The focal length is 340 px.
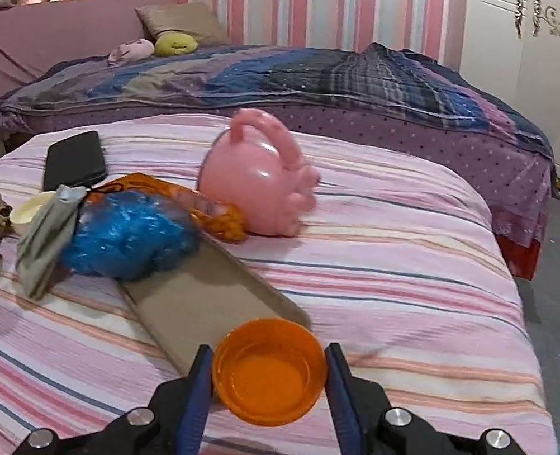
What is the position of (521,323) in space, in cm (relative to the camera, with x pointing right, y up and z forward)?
(17.1, -6.2, 19.2)

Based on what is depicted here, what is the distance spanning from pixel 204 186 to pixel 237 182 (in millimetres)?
27

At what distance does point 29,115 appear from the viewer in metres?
1.051

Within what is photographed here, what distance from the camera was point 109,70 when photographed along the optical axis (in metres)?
1.268

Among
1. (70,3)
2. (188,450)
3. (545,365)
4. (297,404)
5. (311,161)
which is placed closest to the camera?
(188,450)

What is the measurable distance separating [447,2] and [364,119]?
2214mm

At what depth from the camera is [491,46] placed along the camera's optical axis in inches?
63.23

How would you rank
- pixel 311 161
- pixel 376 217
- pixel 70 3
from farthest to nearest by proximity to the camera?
pixel 70 3 → pixel 311 161 → pixel 376 217

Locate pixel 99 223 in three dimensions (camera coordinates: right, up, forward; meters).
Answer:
(-0.116, 0.005, 0.201)

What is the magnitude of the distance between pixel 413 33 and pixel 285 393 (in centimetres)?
284.4

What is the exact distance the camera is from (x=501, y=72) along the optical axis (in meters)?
1.663

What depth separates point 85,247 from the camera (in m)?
0.196

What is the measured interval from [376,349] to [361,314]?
0.026 metres

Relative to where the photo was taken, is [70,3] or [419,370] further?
[70,3]

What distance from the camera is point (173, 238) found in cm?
21.2

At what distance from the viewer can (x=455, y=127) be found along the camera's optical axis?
73.4cm

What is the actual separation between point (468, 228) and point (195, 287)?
238mm

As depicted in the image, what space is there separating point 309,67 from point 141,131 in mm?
761

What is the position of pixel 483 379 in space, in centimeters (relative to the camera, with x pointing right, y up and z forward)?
(11.4, -8.0, 15.2)

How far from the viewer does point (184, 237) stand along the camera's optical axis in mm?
219

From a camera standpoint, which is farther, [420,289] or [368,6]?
[368,6]

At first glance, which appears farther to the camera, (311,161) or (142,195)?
(311,161)

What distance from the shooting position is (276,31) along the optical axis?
2.521 meters
